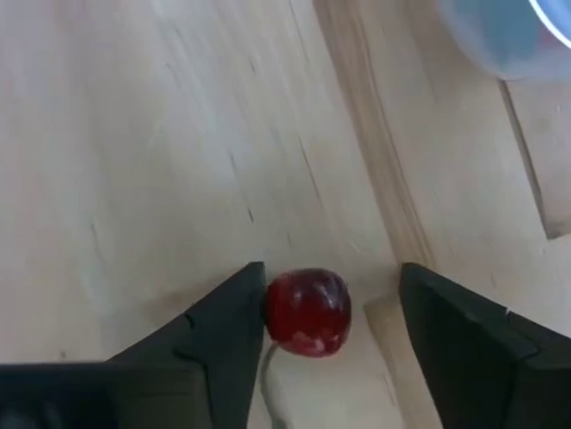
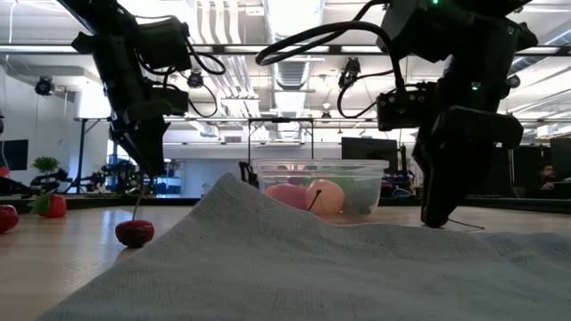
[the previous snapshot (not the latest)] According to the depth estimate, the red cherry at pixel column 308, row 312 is 9.6 centimeters from the camera.
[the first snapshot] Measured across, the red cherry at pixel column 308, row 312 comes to 2.2 centimeters.
